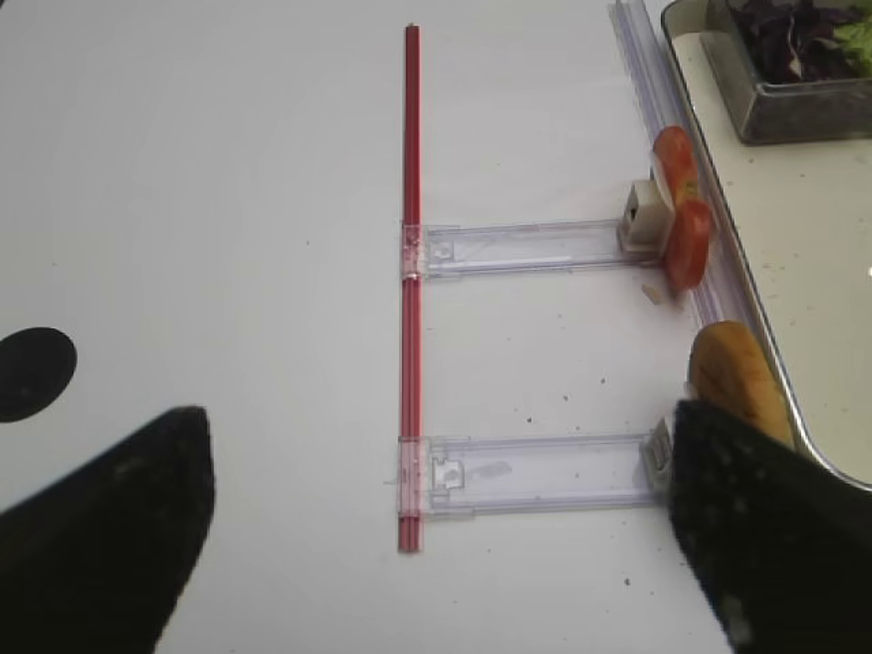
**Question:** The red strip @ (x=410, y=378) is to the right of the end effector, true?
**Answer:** No

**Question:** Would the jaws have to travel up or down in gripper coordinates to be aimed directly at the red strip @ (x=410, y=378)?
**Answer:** Down

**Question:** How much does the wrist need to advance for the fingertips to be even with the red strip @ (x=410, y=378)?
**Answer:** Approximately 8.7 in

